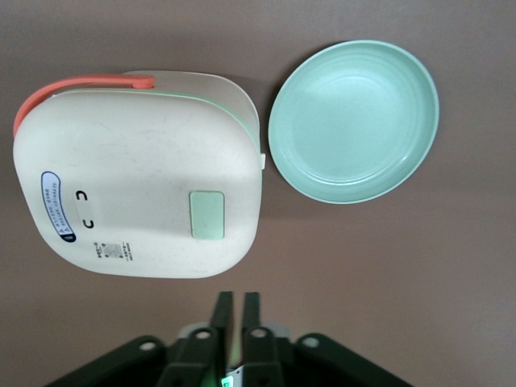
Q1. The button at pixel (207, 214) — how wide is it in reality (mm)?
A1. 26 millimetres

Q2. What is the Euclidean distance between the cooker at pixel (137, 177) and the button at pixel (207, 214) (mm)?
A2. 57 millimetres

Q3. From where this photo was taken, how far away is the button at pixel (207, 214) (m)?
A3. 0.237 metres

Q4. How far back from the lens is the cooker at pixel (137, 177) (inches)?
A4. 8.7 inches

